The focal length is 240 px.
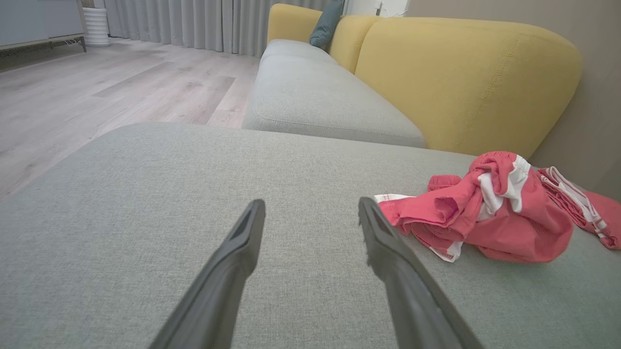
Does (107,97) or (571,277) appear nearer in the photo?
(571,277)

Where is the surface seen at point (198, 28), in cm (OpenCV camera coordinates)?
(-149.9, -210.3, 310.7)

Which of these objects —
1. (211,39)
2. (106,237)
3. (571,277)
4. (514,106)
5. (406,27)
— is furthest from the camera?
(211,39)

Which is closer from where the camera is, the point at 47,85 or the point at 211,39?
the point at 47,85

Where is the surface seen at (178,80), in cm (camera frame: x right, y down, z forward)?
(-105.3, -83.9, 186.0)

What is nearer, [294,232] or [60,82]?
[294,232]

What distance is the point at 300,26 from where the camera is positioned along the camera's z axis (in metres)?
2.417

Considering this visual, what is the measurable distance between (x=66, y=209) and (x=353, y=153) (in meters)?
0.391

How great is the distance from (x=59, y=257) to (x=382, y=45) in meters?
1.399

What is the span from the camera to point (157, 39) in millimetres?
3112

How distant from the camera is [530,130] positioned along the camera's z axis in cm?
65.2

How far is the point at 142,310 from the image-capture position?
0.173 metres

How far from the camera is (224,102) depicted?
5.321 ft

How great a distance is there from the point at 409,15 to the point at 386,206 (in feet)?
5.922

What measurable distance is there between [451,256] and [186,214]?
28.7cm

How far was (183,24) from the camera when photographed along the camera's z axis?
120.41 inches

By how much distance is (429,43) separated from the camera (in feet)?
2.726

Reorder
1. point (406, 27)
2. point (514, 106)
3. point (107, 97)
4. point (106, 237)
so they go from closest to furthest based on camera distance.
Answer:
point (106, 237), point (514, 106), point (406, 27), point (107, 97)

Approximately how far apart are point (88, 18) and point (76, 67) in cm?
98.1

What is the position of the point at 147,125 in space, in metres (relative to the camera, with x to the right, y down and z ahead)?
(-0.297, -0.109, 0.426)

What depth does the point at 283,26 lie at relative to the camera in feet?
8.043

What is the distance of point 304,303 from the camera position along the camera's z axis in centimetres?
19.8

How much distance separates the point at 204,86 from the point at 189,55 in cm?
131.9
